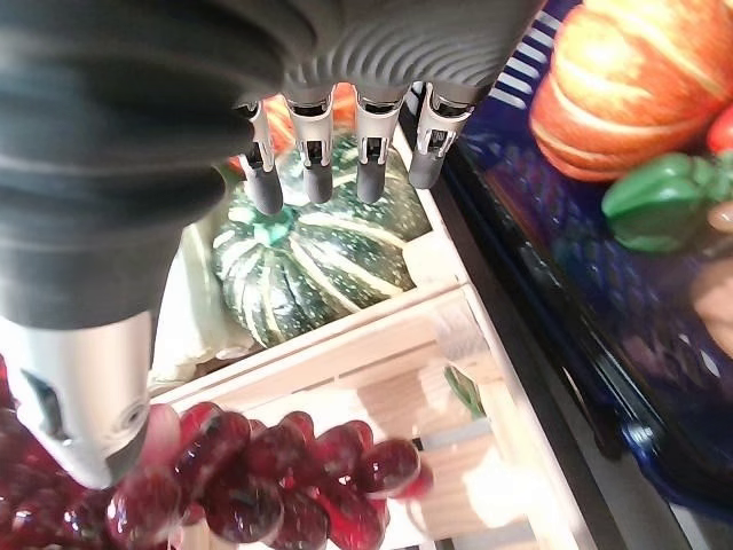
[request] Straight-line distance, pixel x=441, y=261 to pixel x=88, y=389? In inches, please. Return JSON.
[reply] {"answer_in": 7.3}
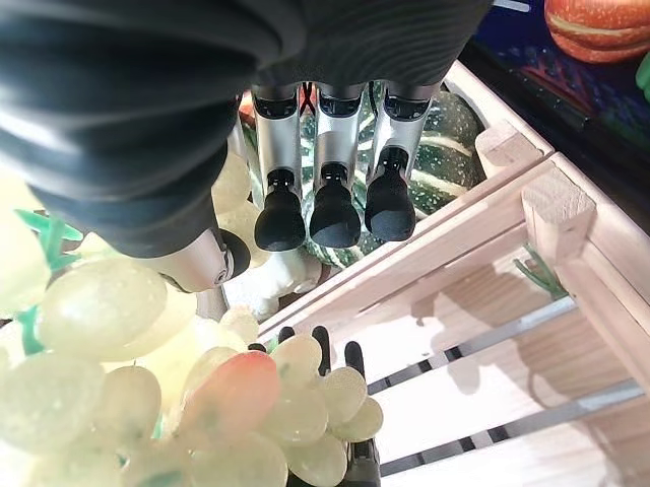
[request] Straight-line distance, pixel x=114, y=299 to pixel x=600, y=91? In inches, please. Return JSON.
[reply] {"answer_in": 16.5}
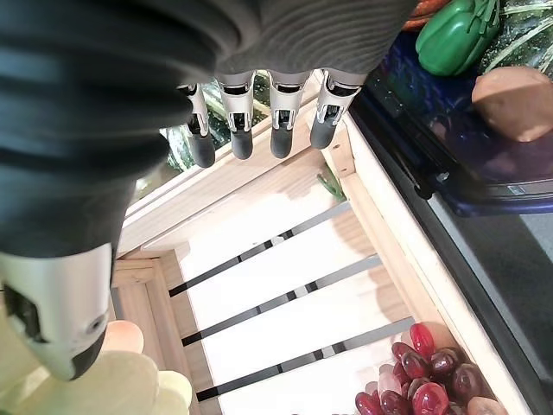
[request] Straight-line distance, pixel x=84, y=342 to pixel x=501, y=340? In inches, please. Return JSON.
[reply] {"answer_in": 9.3}
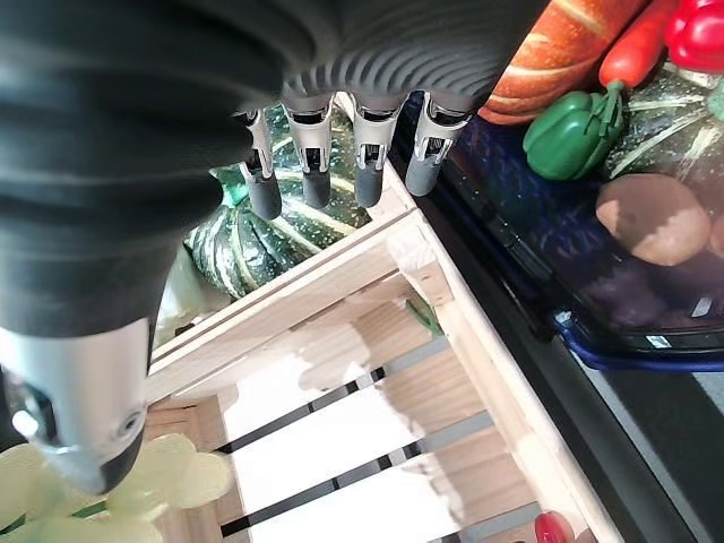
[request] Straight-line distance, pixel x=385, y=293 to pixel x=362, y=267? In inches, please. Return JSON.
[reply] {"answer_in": 3.3}
